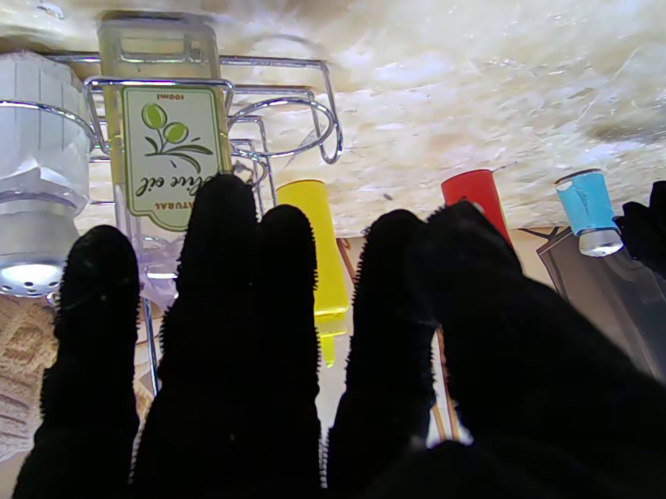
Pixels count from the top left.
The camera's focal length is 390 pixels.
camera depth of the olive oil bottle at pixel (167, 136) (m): 0.13
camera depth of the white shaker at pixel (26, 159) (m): 0.13
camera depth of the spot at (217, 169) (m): 0.13
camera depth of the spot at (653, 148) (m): 0.45
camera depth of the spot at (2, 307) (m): 0.35
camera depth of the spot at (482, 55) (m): 0.22
